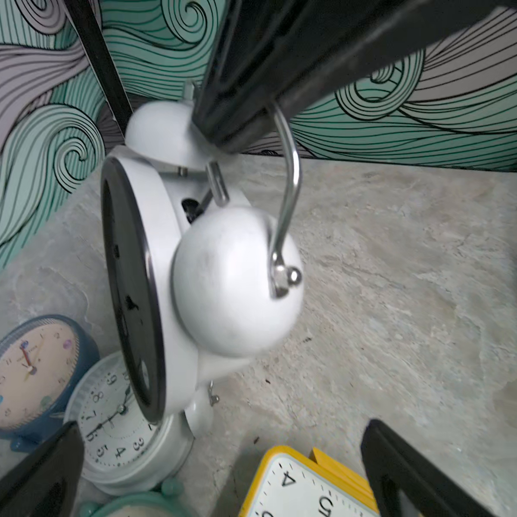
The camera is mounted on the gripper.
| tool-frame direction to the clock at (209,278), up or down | up |
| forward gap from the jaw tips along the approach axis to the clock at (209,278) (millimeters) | 19 |
